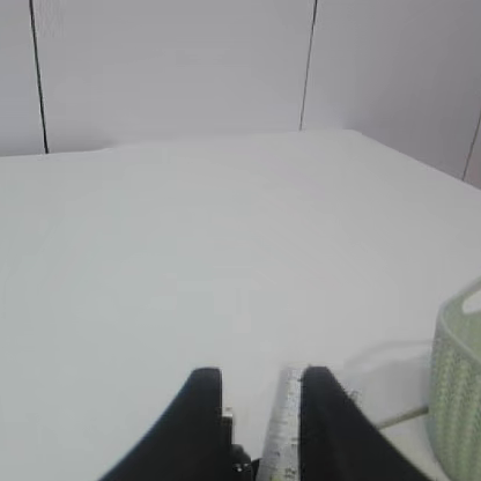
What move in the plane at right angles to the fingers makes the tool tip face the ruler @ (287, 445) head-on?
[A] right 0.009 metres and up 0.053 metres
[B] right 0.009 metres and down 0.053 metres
[B] right 0.009 metres and down 0.053 metres
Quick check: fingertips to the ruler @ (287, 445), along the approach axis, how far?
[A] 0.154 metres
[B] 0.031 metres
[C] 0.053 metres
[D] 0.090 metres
[C] 0.053 metres
